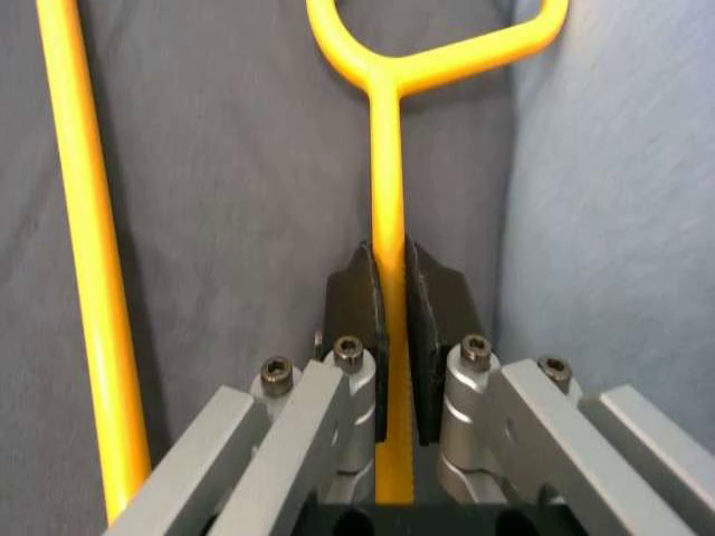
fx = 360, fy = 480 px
[request] From where the camera sits, does the spot at (279, 174) lie nearer than the spot at (423, 290)? Write 1 for yes and 0 for no.
[reply] 0
[request] From where the camera sits, does the spot at (218, 493) lie nearer than the spot at (149, 325)? Write 1 for yes and 0 for no.
[reply] 1
[request] From where the camera sits, does the spot at (487, 456) lie nearer than the spot at (77, 216)? Write 1 for yes and 0 for no.
[reply] 1
